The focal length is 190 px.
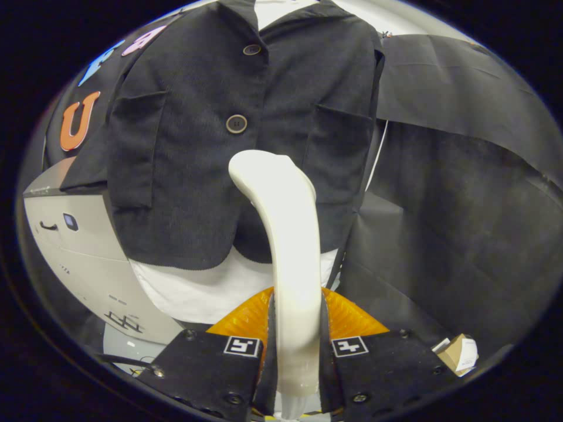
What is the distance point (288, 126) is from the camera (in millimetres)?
201

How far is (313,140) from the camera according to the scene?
0.214 m

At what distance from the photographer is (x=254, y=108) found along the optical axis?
0.181 metres

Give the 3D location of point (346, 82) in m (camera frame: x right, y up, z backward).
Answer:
(0.082, 0.204, -0.189)

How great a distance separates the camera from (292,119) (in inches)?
7.81

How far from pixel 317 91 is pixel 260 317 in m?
0.267

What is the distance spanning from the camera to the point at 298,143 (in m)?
0.211

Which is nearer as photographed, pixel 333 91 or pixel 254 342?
pixel 254 342

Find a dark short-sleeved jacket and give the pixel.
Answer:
(195, 176)

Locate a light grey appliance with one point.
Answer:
[78,246]

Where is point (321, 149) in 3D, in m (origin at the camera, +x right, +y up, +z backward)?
(0.049, 0.089, -0.222)

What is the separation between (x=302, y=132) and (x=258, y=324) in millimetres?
220

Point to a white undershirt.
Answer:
(195, 290)

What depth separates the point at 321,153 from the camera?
8.81 inches

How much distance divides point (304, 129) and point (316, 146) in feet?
0.097

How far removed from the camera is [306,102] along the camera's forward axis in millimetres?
190

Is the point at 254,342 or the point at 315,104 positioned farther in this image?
the point at 315,104

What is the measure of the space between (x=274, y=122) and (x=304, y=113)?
0.131ft

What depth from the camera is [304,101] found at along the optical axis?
0.619 feet

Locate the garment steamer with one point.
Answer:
(290,246)
